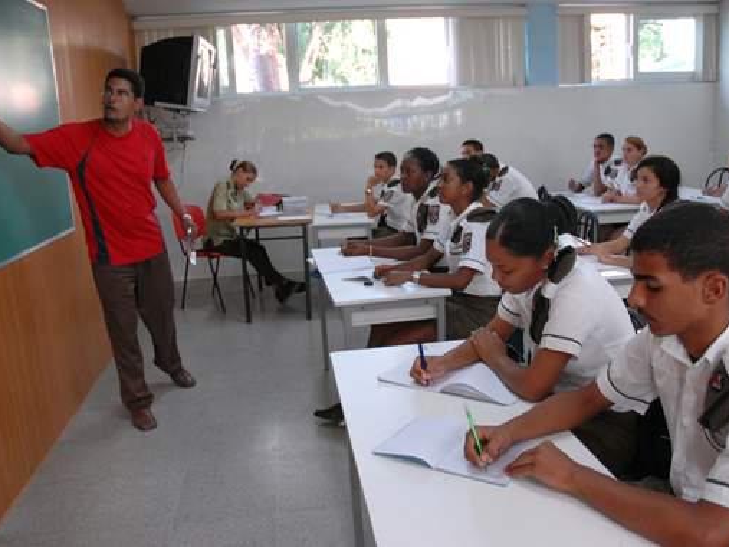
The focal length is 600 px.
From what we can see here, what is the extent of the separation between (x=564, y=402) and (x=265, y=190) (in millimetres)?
5272

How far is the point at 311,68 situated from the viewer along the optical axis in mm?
6243

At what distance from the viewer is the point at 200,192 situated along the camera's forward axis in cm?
617

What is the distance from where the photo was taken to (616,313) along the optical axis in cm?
165

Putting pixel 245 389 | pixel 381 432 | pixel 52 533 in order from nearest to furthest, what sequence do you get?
1. pixel 381 432
2. pixel 52 533
3. pixel 245 389

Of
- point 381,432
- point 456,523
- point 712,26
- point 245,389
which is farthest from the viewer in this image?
point 712,26

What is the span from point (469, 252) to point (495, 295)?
253mm

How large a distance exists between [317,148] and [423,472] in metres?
5.37

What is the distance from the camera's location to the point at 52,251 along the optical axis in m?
3.03

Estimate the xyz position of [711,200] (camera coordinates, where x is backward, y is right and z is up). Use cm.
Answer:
(-495, 285, 60)

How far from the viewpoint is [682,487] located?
3.73 feet

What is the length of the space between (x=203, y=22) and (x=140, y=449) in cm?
452

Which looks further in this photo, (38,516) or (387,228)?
(387,228)

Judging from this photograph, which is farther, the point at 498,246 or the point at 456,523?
the point at 498,246

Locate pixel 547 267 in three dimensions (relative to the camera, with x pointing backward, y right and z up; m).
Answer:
(-1.67, 0.51, 0.02)

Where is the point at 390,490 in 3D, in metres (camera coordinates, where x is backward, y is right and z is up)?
(-1.15, 0.05, -0.41)

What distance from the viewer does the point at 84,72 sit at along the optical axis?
3.91 meters

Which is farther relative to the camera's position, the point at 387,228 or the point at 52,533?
the point at 387,228

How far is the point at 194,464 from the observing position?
2.60m

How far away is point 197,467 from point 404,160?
2.13m

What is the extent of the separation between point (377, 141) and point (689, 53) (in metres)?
3.67

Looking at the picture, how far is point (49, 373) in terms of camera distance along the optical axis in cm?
286

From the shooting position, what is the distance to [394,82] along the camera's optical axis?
20.8ft
